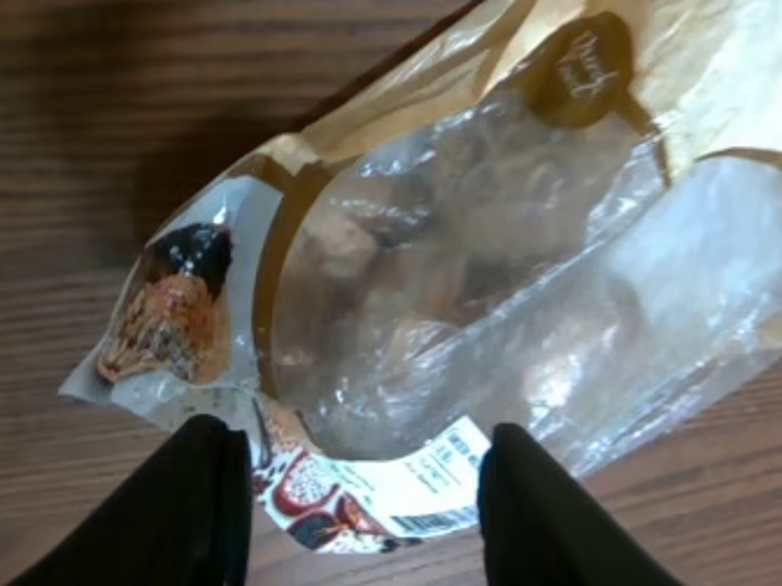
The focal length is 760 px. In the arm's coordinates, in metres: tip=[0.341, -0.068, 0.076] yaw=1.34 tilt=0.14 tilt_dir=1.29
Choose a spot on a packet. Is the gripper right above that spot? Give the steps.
Packet: at (745, 126)
Where the gripper would land: (316, 241)
Error right in the picture ≈ 0.084 m
Error up in the picture ≈ 0.019 m
Picture right, in the arm's axes = (cos(yaw), sin(yaw)) = (cos(1.34), sin(1.34)) = (0.229, 0.973)
Picture up, in the arm's axes = (-sin(yaw), cos(yaw)) = (-0.973, 0.229)
Move = error right × picture right + error up × picture up = 0.084 × (0.229, 0.973) + 0.019 × (-0.973, 0.229) = (0.001, 0.086) m
Goal = tip + move = (0.341, -0.068) + (0.001, 0.086) = (0.342, 0.018) m
Length of the move = √(0.001² + 0.086²) = 0.086 m
Lined up (within 0.02 m)? 0.086 ≥ 0.02, so no
